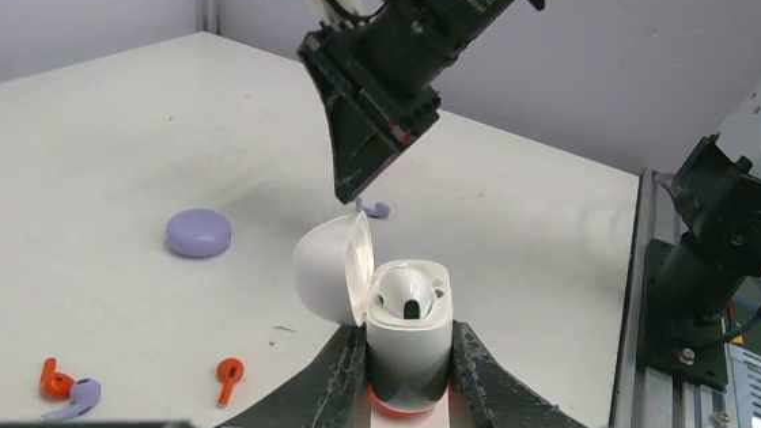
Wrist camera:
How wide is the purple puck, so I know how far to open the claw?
4.8 centimetres
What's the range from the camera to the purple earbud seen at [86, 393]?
30.1 centimetres
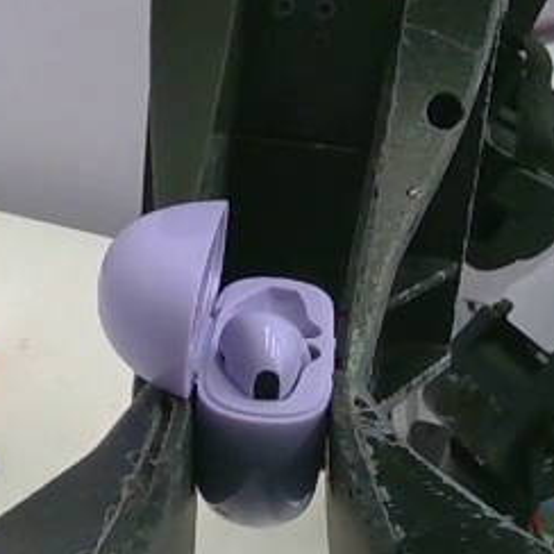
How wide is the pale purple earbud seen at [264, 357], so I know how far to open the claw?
1.4 centimetres
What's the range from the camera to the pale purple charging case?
12.8 centimetres
